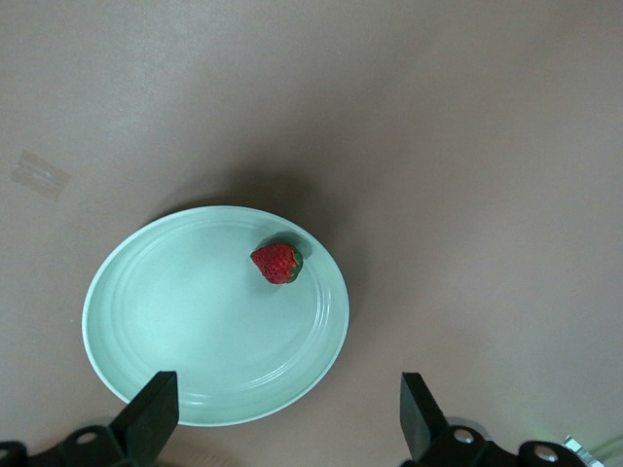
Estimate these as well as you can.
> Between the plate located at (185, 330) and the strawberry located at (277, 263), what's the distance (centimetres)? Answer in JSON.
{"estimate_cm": 10.2}
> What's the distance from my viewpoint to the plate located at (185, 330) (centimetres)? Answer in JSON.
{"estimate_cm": 30.7}
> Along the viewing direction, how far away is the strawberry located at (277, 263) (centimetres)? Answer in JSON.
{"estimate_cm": 27.4}
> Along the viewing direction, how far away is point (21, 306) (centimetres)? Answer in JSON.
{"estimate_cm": 27.5}
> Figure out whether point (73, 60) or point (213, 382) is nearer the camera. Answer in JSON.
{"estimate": "point (73, 60)"}
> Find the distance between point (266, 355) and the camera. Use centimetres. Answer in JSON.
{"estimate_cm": 33.2}
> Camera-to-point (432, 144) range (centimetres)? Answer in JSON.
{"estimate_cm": 29.9}
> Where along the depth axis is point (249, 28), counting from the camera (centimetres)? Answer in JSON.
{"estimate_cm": 24.3}
